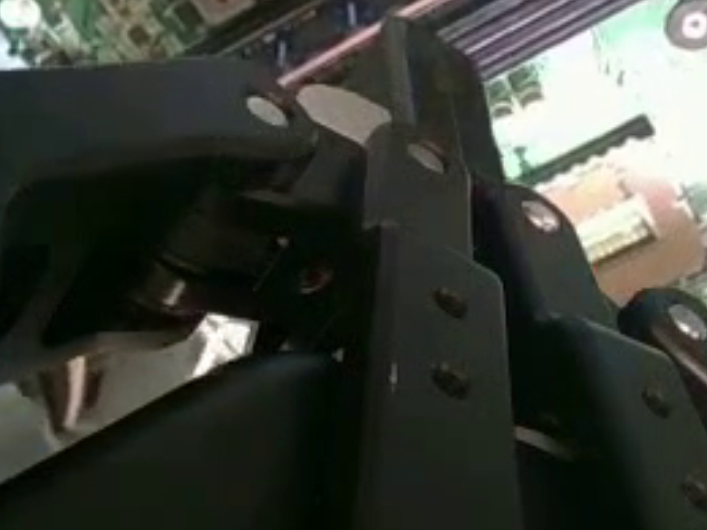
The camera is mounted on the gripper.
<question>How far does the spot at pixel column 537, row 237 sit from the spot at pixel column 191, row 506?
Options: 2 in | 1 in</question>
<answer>2 in</answer>
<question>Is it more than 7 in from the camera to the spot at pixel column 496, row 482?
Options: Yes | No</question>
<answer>No</answer>
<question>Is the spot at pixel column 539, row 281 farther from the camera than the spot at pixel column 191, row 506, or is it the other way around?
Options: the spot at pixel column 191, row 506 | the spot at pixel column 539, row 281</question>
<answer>the spot at pixel column 539, row 281</answer>
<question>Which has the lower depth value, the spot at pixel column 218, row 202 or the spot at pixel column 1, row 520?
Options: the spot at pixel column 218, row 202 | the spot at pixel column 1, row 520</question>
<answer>the spot at pixel column 1, row 520</answer>
